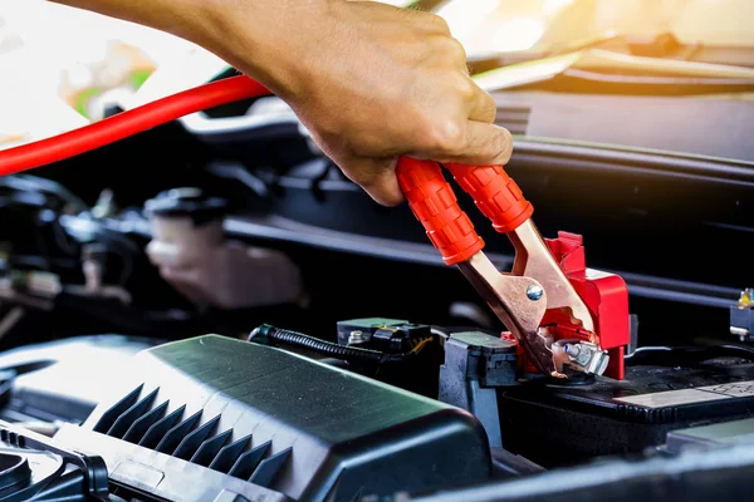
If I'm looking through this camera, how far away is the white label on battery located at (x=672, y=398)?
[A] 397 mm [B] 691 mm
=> [B] 691 mm
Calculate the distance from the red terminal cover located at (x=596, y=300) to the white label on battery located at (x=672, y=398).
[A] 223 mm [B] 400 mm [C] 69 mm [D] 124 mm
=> [C] 69 mm
